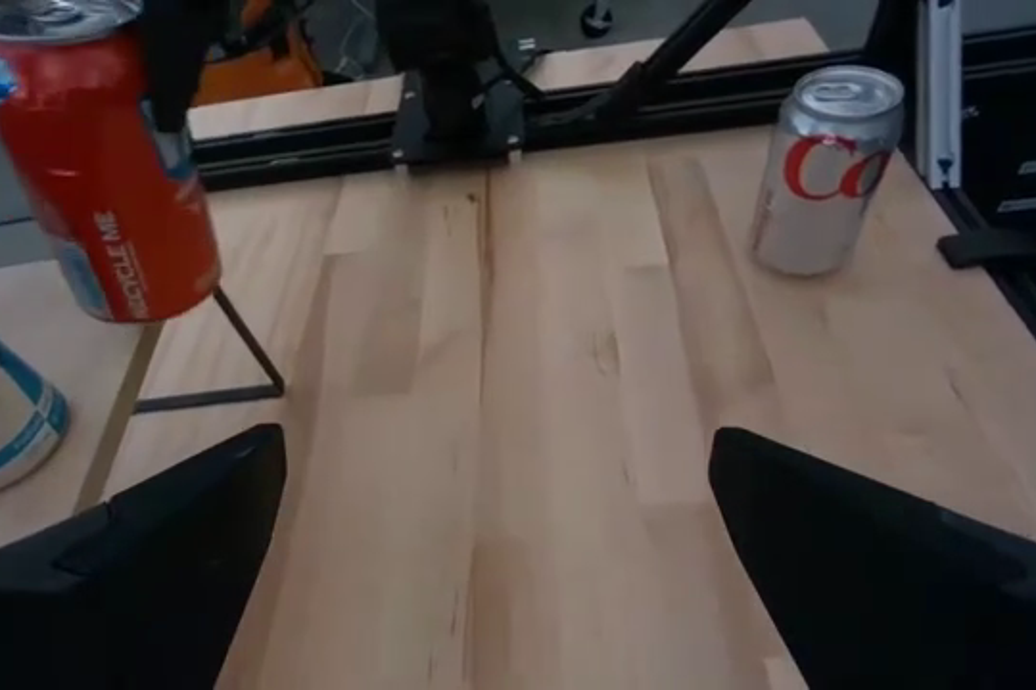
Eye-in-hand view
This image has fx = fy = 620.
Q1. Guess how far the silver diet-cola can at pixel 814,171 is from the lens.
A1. 36.2 centimeters

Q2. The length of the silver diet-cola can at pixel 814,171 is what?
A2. 13.1 centimeters

